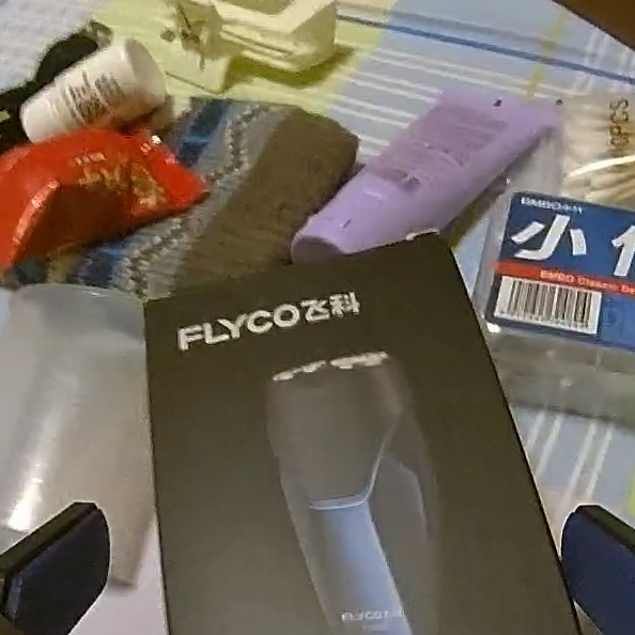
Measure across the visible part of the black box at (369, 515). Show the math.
True size ≈ 6.8 cm
Endpoints: (164, 561), (531, 479)
Size in the image = sqrt((531 - 164)^2 + (561 - 479)^2) = 376 px
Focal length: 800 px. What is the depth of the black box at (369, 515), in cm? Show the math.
Depth = focal length * true size / size in the image = 800 * 6.8 / 376 = 14.5 cm
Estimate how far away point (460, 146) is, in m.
0.25
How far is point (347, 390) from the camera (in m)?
0.15
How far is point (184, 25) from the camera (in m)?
0.31
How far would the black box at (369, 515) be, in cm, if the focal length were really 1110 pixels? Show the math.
Depth = focal length * true size / size in the image = 1110 * 6.8 / 376 = 20.1 cm
